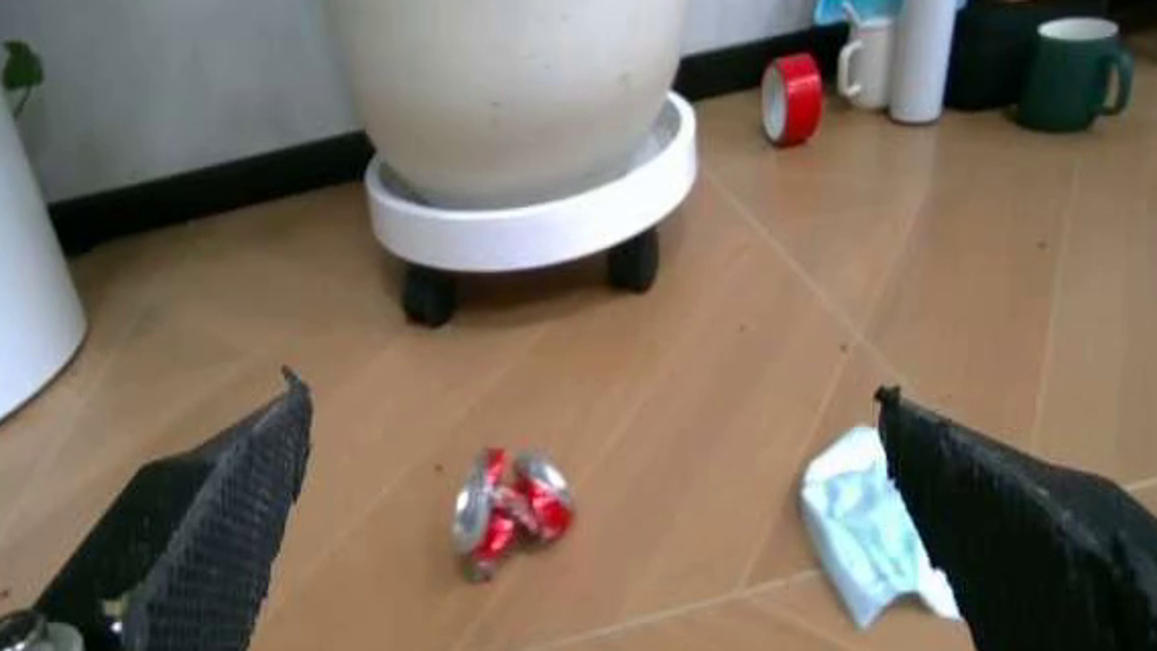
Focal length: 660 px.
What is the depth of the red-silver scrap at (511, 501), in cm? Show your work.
True size ≈ 8.9 cm
Edges: (452, 533), (561, 474)
Size in the image = √((561 - 452)² + (533 - 474)²) = 124 px
Depth = focal length × true size / size in the image = 660 × 8.9 / 124 = 47.4 cm
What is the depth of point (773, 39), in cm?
112.6
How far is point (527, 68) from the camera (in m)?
0.582
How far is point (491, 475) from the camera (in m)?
0.454
